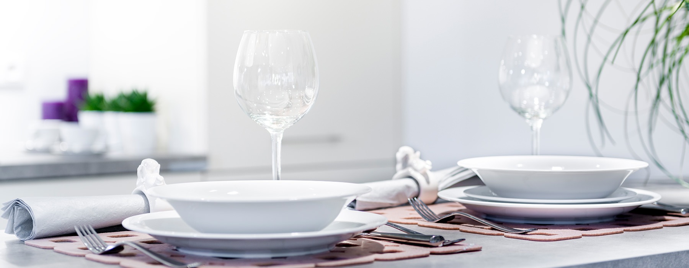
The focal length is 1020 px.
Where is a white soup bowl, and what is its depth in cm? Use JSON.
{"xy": [260, 205], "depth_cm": 99.1}
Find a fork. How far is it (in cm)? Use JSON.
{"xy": [437, 218], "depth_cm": 131.4}
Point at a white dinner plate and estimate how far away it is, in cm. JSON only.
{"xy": [252, 242], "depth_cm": 101.1}
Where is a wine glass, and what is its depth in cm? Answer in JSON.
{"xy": [276, 80], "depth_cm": 114.9}
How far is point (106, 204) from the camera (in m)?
1.230
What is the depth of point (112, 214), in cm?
123.0
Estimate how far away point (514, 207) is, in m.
1.252
